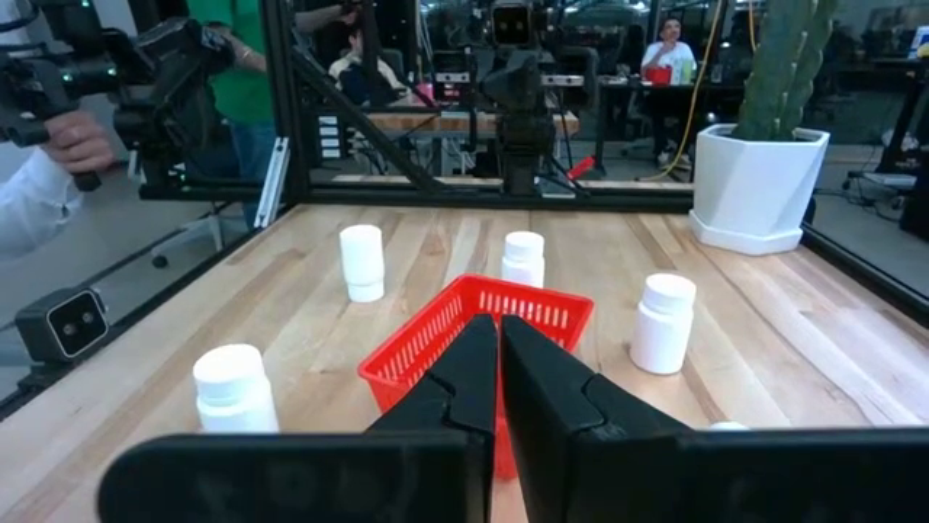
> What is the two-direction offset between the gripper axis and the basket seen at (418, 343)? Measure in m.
left 0.042, down 0.115
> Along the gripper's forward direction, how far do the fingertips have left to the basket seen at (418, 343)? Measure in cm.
19.0
